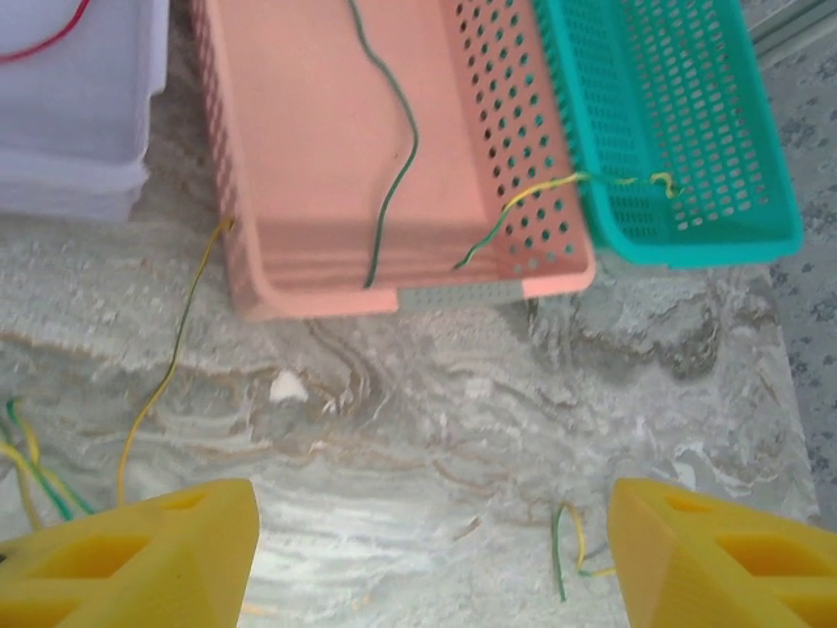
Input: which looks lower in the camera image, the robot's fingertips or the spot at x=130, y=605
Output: the spot at x=130, y=605
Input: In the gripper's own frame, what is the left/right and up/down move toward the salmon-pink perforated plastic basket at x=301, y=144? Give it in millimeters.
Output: left by 82, up by 30
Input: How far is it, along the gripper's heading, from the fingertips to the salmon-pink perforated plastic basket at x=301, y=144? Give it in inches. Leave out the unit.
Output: 10.5
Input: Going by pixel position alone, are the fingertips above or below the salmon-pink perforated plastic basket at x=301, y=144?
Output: below
